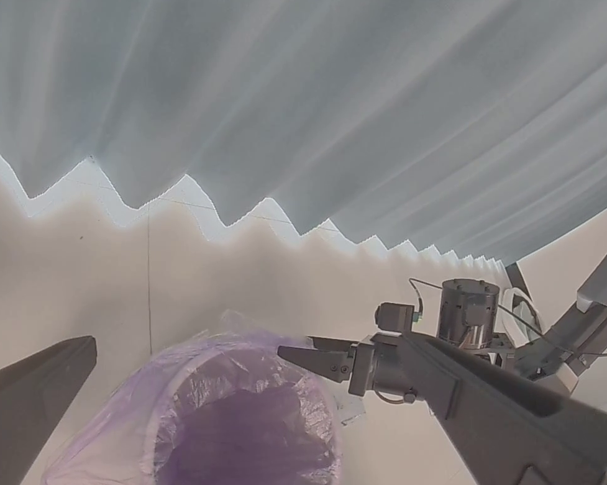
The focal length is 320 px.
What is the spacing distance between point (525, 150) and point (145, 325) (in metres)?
0.934

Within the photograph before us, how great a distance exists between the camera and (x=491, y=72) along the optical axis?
18.01 inches

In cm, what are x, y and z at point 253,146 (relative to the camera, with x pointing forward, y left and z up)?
(52.3, 8.2, 16.1)

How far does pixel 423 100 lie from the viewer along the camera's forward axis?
1.725ft

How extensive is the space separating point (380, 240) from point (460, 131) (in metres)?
0.518

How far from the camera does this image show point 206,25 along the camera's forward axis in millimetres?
274

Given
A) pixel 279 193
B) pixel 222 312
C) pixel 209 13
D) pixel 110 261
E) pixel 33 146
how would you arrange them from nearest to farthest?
pixel 209 13
pixel 33 146
pixel 110 261
pixel 222 312
pixel 279 193

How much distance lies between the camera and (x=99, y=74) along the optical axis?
306mm

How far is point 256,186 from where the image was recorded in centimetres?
55.7

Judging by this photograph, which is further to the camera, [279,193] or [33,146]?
[279,193]

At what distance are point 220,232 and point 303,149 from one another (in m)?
0.282

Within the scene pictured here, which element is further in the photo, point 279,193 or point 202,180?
point 279,193

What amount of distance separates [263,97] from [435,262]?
3.595ft

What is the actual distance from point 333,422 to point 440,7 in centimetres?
49.4

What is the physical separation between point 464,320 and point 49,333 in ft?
1.687

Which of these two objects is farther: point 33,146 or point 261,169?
point 261,169

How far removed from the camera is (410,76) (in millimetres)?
371

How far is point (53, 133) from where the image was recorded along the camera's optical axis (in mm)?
310

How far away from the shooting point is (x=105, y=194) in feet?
1.672

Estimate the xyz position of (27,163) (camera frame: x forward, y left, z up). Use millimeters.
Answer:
(321, 368, 94)

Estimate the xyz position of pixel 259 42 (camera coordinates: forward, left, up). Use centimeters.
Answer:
(28.6, 4.0, 20.4)

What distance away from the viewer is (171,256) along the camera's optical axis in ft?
1.853

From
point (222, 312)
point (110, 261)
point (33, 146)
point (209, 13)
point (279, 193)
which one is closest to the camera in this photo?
point (209, 13)
